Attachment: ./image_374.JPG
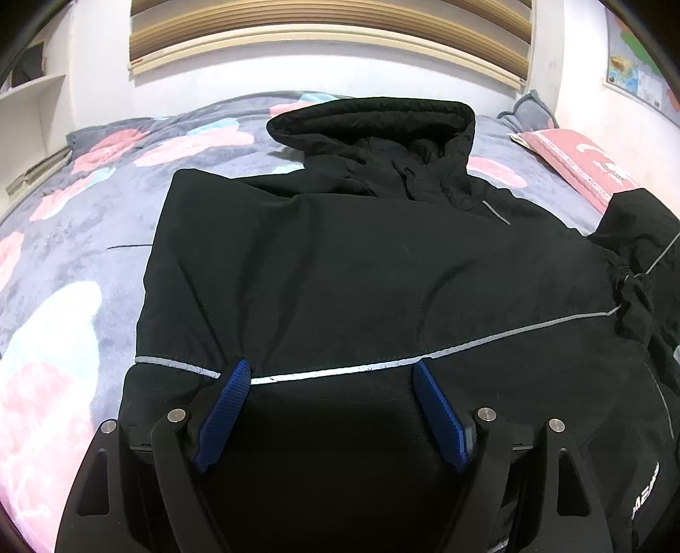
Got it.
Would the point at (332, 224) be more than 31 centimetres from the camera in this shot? nope
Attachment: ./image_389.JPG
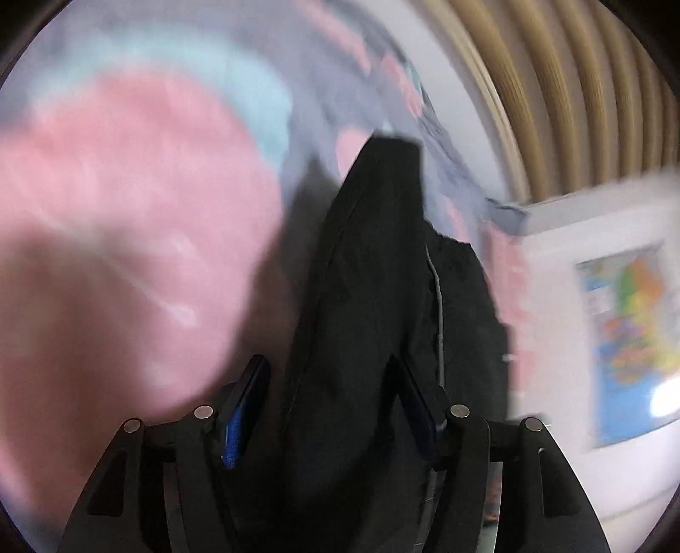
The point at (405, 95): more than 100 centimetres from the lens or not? nope
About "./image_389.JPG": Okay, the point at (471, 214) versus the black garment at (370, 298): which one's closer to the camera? the black garment at (370, 298)
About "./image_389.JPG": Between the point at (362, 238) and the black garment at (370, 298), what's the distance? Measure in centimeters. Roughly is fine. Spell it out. three centimetres
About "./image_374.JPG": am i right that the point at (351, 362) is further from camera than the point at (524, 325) nope
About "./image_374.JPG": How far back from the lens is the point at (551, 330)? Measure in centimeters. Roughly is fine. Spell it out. fourteen centimetres
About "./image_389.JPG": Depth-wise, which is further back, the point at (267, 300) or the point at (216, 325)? the point at (267, 300)
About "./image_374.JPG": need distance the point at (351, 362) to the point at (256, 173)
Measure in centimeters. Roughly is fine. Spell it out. twenty-six centimetres
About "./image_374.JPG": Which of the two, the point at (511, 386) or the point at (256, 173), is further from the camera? the point at (256, 173)
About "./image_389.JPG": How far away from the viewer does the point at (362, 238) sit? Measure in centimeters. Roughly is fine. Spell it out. eleven centimetres
